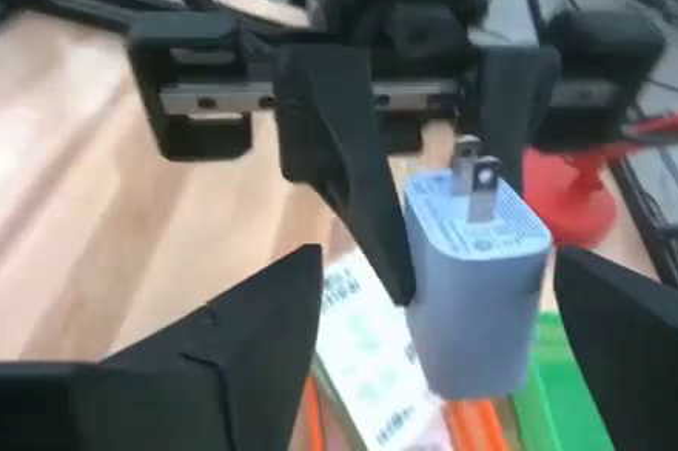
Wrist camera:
> My fingers vs the charger seen at 478,234: how far apart, left to right? Answer in centimetres.
right: 0.8 cm
> How far away does the charger seen at 478,234 sit from the point where this was shot? Answer in centimetres.
11.1 cm
